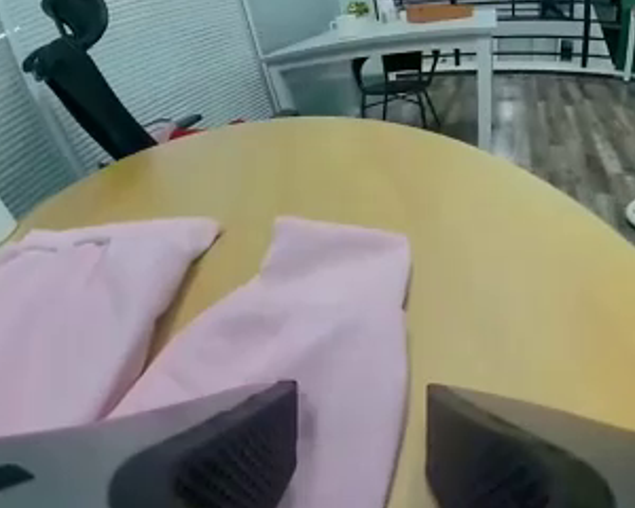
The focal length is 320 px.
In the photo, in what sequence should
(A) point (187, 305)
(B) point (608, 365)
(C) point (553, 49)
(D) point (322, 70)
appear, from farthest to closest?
(C) point (553, 49) > (D) point (322, 70) > (A) point (187, 305) > (B) point (608, 365)

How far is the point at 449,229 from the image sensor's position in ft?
0.577

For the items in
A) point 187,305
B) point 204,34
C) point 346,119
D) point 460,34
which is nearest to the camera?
point 187,305

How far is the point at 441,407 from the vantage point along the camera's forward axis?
9.5 cm

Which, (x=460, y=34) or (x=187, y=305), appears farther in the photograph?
(x=460, y=34)

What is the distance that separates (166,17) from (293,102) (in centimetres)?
66.9

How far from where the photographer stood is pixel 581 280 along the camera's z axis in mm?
121

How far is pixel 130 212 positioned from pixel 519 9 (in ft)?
12.917

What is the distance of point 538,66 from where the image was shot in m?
2.426

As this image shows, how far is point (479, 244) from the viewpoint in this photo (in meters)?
0.160

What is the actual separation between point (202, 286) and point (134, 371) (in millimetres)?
67

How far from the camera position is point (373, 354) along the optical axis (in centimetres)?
12.6

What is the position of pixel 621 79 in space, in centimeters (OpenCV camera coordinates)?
(290.0, -168.1, 199.2)

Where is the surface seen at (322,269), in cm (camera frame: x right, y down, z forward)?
(0.3, 0.8, 16.3)

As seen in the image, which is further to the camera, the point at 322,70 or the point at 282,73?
the point at 322,70

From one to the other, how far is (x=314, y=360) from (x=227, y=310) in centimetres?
5.5

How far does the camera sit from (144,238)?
0.218 meters

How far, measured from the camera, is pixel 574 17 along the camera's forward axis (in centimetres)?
206.1

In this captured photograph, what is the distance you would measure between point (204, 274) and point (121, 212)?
0.683 ft

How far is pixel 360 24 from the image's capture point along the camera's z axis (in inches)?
46.32

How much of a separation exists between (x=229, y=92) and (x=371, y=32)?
0.721 m

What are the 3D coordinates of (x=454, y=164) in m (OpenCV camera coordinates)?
(0.107, -0.071, 0.230)

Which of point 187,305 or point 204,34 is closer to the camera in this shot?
point 187,305
